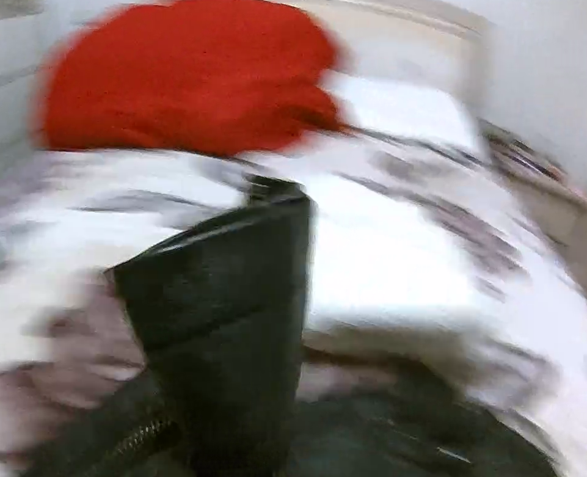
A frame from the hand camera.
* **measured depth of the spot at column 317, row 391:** 14 inches.
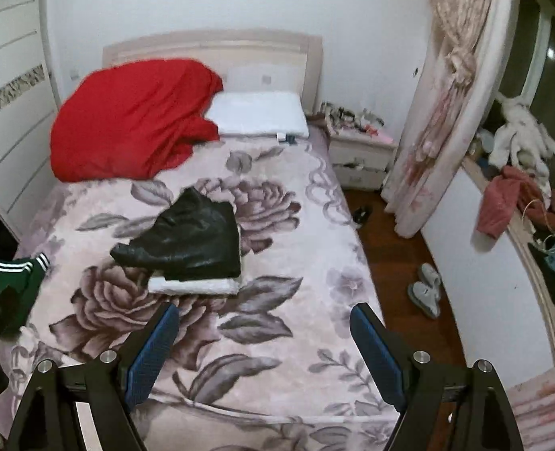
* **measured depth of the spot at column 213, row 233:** 28 inches.
